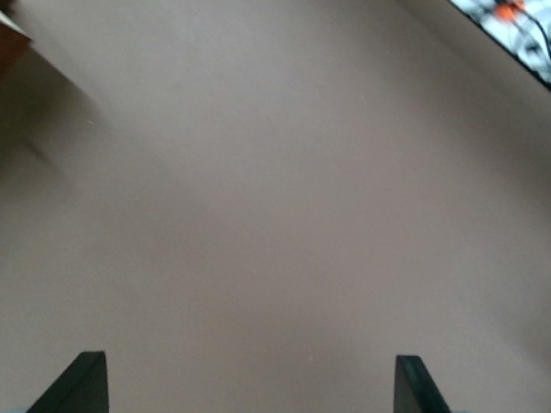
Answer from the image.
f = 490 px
Input: For this image, determine the depth of the spot at [181, 185]. [cm]
Output: 61.9
Input: From this vantage point, how far off is the spot at [479, 345] in cm?
Output: 61.2
Input: Give the 3D distance separating the spot at [181, 185] and the spot at [207, 91]. [cm]
Output: 12.2
Input: Find the depth of the spot at [207, 91]. [cm]
Output: 61.4
Input: camera to the spot at [119, 95] distance pls
[cm]
Output: 61.8
